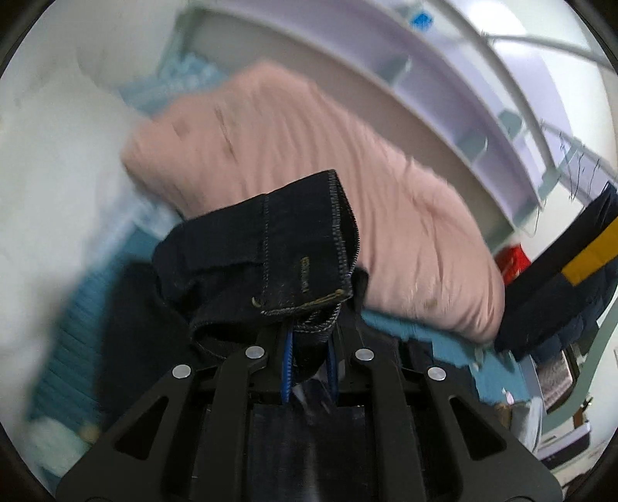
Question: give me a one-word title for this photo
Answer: bedroom

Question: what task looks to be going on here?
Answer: handling clothes on a bed

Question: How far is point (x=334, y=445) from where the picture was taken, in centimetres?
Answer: 23.7 centimeters

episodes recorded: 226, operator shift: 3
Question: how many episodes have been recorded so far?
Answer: 226 episodes

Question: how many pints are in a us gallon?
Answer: there are 8 pints in a us gallon.

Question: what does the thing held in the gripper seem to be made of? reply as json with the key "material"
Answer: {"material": "fabric"}

